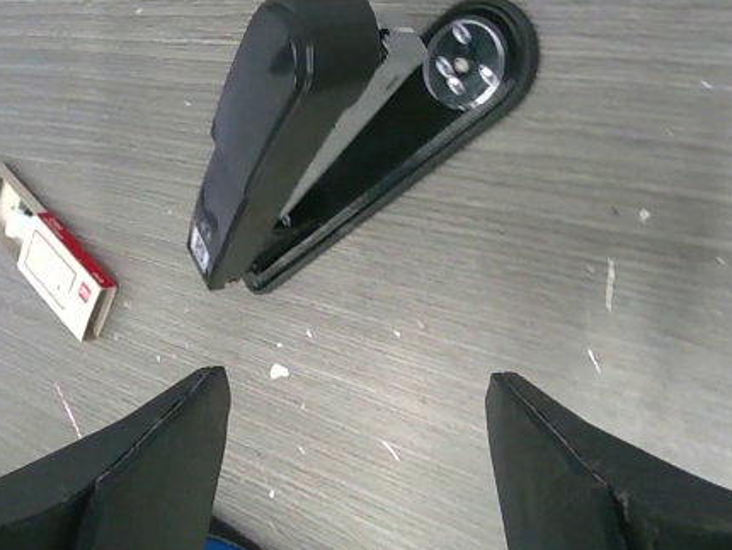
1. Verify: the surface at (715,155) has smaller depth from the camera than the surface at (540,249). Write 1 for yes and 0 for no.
1
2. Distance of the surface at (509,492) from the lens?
0.124 metres
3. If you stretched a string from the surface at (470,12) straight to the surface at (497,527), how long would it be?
0.188 metres
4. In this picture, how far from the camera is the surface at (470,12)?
0.229 metres
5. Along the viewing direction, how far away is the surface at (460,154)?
0.245 metres
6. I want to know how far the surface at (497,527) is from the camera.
0.255 metres
